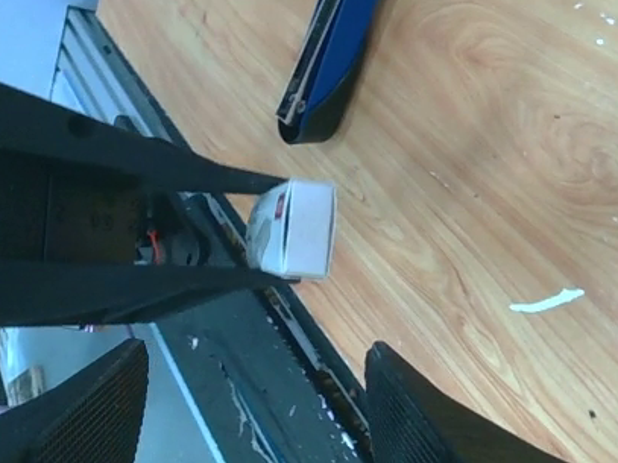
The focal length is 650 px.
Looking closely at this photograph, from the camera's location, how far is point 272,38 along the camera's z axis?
42.2cm

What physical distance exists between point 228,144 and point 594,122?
268 millimetres

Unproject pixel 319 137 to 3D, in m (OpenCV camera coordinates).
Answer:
(0.005, -0.052, 0.368)

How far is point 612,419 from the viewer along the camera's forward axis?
9.68 inches

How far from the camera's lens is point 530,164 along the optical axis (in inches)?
10.84

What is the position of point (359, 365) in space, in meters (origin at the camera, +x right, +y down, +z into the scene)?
(0.027, 0.073, 0.356)

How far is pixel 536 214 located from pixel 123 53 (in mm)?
473

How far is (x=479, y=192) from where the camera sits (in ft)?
0.971

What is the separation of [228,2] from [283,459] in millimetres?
313

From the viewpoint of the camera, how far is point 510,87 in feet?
0.932

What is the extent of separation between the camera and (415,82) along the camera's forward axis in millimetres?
327

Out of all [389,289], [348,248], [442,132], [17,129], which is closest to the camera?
[17,129]

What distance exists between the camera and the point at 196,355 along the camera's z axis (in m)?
0.489

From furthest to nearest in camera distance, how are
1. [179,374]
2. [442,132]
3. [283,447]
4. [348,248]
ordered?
[179,374] → [283,447] → [348,248] → [442,132]

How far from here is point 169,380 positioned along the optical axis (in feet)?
1.758

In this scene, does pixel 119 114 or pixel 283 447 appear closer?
pixel 283 447

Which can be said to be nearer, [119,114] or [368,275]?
[368,275]

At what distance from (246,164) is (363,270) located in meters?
0.134

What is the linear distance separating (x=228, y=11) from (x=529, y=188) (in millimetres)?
276

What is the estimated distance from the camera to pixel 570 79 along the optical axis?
0.263 meters

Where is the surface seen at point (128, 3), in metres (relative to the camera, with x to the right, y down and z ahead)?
(-0.167, -0.209, 0.604)

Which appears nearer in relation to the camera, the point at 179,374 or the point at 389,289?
the point at 389,289
